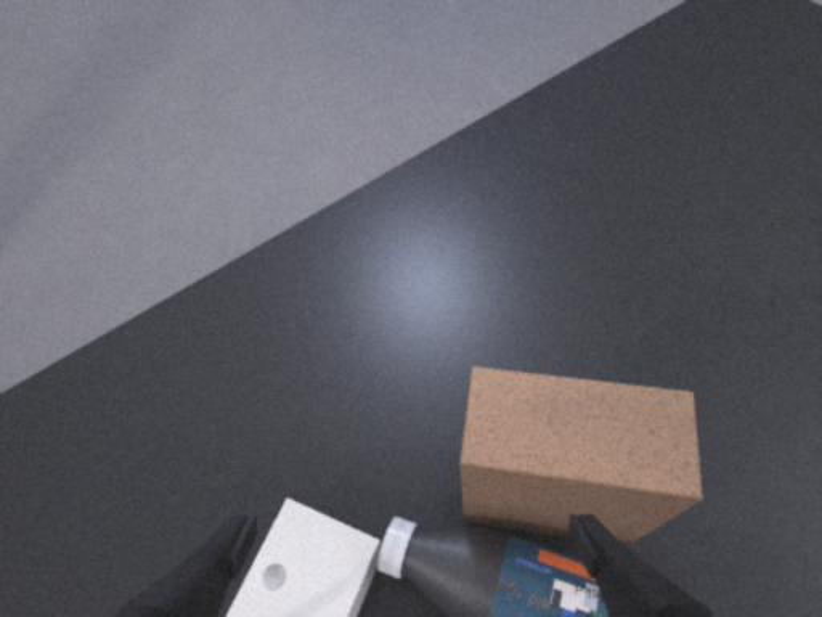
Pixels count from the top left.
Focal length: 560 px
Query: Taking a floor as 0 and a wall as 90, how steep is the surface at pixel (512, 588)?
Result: 5°.
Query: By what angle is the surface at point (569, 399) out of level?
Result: 0°.
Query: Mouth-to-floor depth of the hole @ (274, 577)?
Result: 0.6 centimetres.
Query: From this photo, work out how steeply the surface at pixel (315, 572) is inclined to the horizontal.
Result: 0°.
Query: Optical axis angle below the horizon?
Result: 59°.
